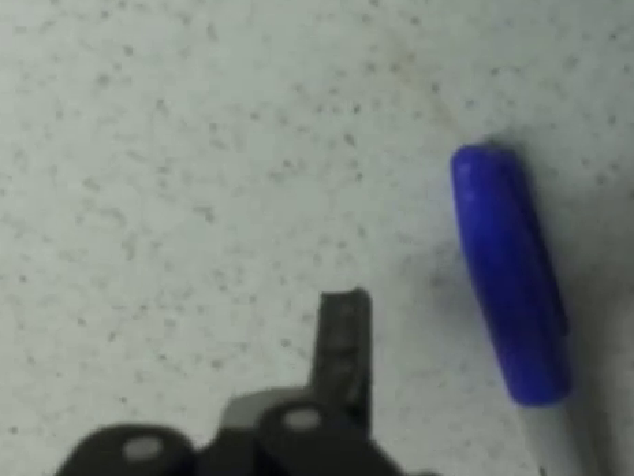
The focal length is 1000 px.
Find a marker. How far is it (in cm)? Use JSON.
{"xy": [492, 196], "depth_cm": 17.5}
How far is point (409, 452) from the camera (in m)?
0.209
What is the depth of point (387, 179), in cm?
18.4
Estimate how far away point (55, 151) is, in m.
0.190
